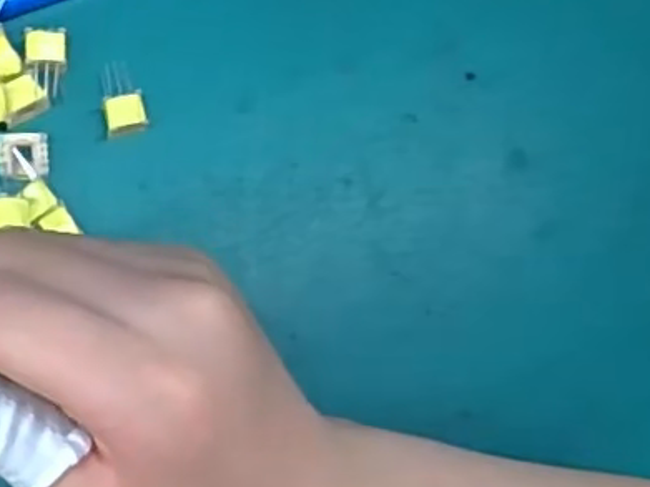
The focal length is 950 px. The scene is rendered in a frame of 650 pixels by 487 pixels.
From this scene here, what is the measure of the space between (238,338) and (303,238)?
124mm

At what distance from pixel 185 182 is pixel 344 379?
8.7cm

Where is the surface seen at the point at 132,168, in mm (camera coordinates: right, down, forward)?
(-66, -26, 319)

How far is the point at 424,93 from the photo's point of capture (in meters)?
0.350

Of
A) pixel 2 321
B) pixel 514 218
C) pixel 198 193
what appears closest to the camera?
pixel 2 321

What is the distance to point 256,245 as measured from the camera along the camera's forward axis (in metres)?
0.326

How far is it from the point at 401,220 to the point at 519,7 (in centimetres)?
9.2

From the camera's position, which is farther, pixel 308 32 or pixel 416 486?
pixel 308 32

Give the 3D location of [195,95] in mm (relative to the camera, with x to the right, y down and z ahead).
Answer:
(-45, -51, 327)

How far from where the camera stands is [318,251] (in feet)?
1.091

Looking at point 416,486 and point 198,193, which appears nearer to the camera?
point 416,486

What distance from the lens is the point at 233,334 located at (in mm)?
209

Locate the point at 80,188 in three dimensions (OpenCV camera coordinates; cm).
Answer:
(-8.2, -1.9, 31.1)

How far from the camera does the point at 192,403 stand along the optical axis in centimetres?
18.8

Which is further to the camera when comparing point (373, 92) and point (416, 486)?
point (373, 92)

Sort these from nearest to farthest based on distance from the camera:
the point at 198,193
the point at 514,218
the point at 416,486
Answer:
the point at 416,486 → the point at 198,193 → the point at 514,218

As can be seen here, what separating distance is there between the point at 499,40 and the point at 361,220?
0.085m

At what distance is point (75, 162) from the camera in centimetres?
31.2

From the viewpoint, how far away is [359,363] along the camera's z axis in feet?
1.090

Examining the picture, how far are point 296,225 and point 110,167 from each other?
67 mm

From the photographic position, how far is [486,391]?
1.157 ft

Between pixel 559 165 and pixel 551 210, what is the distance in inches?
0.65

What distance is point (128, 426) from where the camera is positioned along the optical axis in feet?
0.621
